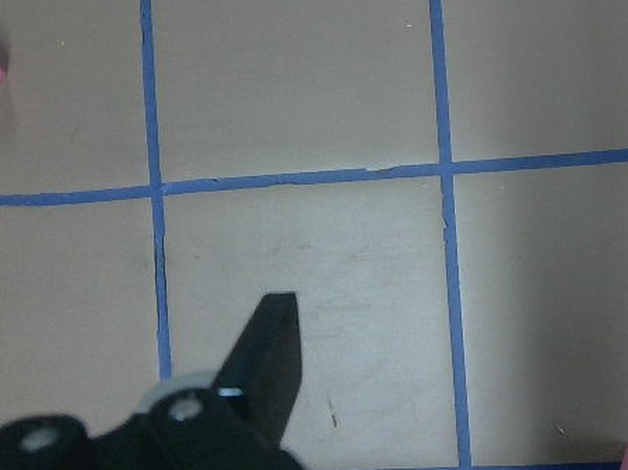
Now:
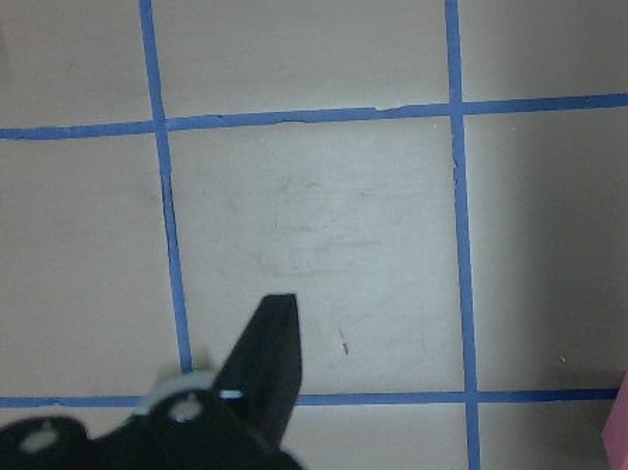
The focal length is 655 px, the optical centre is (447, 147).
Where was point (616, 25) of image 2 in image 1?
[599, 85]
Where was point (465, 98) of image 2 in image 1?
[454, 158]
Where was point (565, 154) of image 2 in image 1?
[555, 212]
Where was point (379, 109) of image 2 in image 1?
[370, 170]
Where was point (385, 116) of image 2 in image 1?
[376, 177]
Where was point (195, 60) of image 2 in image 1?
[193, 126]
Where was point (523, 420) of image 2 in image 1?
out of view
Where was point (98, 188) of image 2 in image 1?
[92, 253]
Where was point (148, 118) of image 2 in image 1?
[146, 182]
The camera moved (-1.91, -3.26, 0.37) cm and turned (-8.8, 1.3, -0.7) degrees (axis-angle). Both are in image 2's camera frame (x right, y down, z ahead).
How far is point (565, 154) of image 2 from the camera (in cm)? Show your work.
In image 1: (555, 212)
Lens distortion: small
With the camera's turn undone = (555, 212) rotated by (8.8, -1.3, 0.7) degrees = (539, 112)
Parallax in y = 112 - 154 = -42 px
Pixels from centre = 112 - 147 = -35 px
Depth = (focal length · move down - pixels from centre · move ahead) / parallax = (655 · (-3.26) - (-35) · 0.37) / (-42) = (-2135.3 - (-12.95)) / (-42) = -2122.35 / (-42) = 50.5 cm
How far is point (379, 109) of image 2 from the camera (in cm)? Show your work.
In image 1: (370, 170)
Lens distortion: small
With the camera's turn undone = (370, 170) rotated by (8.8, -1.3, 0.7) degrees = (355, 68)
Parallax in y = 68 - 109 = -41 px
Pixels from centre = 68 - 147 = -79 px
Depth = (focal length · move down - pixels from centre · move ahead) / parallax = (655 · (-3.26) - (-79) · 0.37) / (-41) = (-2135.3 - (-29.23)) / (-41) = -2106.07 / (-41) = 51.4 cm
